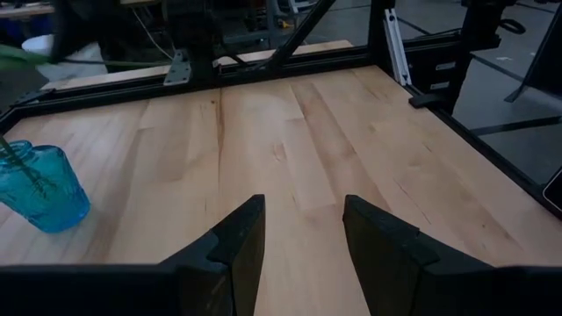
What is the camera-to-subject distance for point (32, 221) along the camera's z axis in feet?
0.968

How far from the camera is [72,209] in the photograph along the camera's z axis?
0.313 meters

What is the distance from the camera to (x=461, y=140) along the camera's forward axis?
379mm

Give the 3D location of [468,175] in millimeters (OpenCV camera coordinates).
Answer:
(216, 17, 328)

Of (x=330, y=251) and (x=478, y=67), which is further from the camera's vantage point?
(x=478, y=67)

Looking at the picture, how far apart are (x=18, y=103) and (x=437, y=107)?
783 millimetres

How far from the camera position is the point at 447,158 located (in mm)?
355

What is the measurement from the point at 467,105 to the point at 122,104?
2284 mm

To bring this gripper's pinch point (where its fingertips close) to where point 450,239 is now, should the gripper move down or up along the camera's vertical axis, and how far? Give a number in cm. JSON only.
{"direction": "down", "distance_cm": 5.5}

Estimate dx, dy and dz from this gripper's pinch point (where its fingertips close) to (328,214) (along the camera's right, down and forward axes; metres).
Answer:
(0.039, 0.038, 0.195)

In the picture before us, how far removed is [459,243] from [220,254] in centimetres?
27.4

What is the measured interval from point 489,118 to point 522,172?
6.562ft

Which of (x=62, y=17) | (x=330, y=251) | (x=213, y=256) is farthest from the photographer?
(x=62, y=17)

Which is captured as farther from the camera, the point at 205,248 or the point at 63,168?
the point at 63,168

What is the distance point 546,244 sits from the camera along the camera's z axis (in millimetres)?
254

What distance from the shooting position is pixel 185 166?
0.391 meters

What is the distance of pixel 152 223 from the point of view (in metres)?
0.318

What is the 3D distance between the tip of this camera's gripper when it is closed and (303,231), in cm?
19.0

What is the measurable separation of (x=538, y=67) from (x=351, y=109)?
7.284ft

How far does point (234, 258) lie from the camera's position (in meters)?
0.062

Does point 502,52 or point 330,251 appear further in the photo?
point 502,52

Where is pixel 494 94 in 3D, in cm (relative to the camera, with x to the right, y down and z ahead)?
(163.8, -51.6, 217.7)

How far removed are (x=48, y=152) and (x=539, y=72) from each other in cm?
263.7

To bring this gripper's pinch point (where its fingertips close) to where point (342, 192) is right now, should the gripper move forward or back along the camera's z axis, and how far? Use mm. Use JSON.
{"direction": "forward", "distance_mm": 217}

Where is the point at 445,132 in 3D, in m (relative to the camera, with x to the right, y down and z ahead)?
(0.227, -0.039, 0.395)

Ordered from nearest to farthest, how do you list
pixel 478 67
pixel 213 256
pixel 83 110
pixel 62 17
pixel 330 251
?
pixel 213 256
pixel 330 251
pixel 62 17
pixel 83 110
pixel 478 67

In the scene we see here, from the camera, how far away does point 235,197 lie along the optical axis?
13.28 inches
